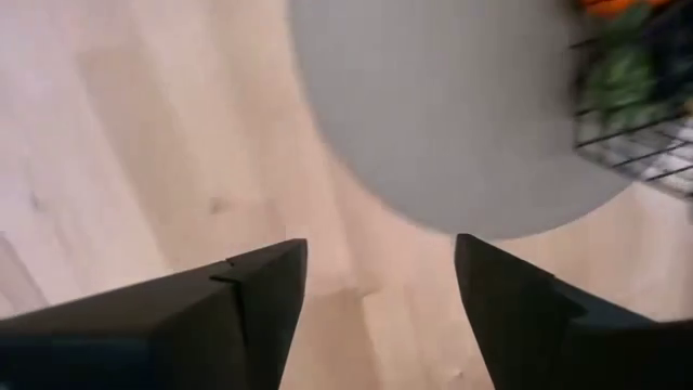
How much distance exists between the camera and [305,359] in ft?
1.071

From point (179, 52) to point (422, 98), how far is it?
17.1 centimetres

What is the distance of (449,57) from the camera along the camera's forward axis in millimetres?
255

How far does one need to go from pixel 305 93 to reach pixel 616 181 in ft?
0.988

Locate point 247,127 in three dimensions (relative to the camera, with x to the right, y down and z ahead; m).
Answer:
(-0.069, -0.048, 0.245)

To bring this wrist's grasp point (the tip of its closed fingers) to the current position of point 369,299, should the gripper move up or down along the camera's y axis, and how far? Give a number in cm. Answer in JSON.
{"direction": "down", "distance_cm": 7.6}

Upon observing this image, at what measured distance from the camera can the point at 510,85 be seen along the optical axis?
10.55 inches

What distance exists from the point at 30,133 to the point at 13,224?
0.212ft

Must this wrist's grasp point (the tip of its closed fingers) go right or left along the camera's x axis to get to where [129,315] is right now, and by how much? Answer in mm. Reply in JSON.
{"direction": "left", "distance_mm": 39}

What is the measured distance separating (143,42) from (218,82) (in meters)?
0.051

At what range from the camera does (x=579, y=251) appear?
1.151ft

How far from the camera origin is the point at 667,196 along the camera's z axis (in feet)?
1.144

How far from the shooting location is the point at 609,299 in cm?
37.8

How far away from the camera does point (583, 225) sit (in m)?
0.341

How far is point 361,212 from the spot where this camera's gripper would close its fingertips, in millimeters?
181

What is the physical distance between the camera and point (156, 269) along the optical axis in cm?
26.7

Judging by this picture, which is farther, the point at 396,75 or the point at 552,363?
the point at 396,75

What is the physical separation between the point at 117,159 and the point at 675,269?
0.547 metres

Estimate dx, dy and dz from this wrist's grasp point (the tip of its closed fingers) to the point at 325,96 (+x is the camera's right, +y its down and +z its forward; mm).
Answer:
(-26, -88, 139)

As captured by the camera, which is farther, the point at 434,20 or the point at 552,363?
the point at 434,20

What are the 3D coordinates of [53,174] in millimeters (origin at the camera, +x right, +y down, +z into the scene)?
(-196, -14, 232)

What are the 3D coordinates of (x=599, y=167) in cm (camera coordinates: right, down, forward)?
(22.8, -2.5, 31.2)

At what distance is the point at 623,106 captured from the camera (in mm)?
279

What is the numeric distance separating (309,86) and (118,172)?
0.144 meters
